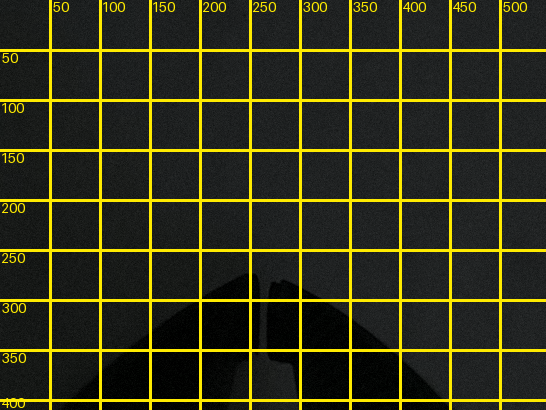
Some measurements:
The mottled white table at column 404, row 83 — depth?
14.5 cm.
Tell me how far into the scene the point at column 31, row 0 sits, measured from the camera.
14.7 cm.
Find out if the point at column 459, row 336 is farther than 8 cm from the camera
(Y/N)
Y.
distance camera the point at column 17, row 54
14.5 cm.
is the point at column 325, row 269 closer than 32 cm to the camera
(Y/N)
Y.
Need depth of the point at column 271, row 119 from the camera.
14.3 cm.
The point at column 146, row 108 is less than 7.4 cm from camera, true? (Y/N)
N.
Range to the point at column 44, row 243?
13.9 cm.
